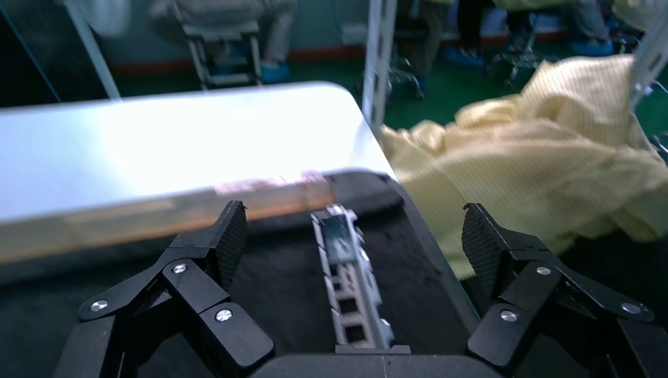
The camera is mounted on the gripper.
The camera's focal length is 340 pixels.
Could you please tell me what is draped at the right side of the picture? A pale yellow cloth
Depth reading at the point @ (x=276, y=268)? Roughly 267 mm.
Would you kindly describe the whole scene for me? A black two-fingered gripper reaches over a dark surface towards a narrow grey part with square openings. A white surface lies behind it on the left and pale yellow fabric is bunched up on the right. In the blurry background, people are seated on chairs over a green floor.
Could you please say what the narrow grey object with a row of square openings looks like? It looks like a slim metal or plastic part with a frame-like shape, though its exact purpose isn't clear.
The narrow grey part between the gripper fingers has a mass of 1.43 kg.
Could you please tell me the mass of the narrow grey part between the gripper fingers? 1.43 kg
